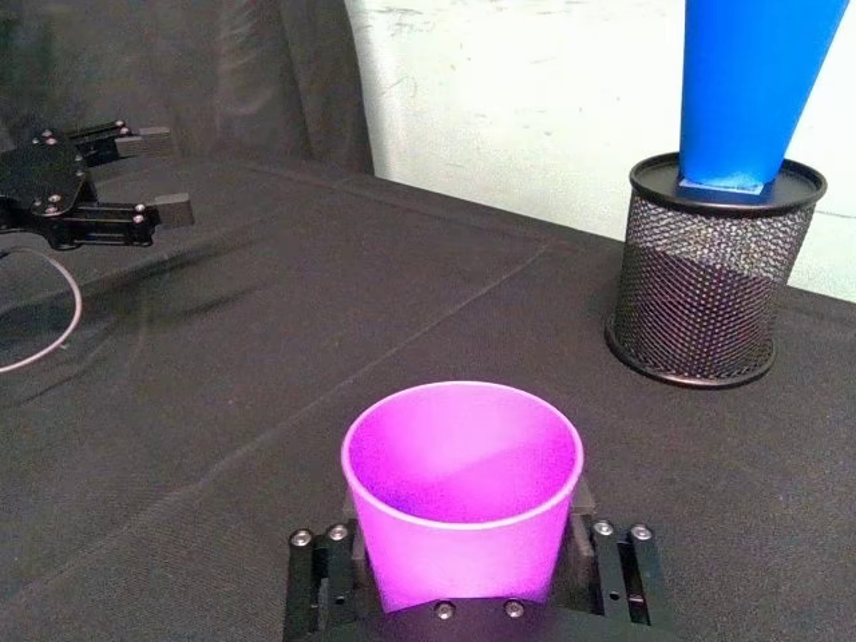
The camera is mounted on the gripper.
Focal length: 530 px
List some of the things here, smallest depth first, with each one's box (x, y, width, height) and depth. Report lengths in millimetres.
1. blue cup: [679, 0, 169, 191]; 214 mm
2. black mesh pencil holder: [606, 154, 219, 234]; 239 mm

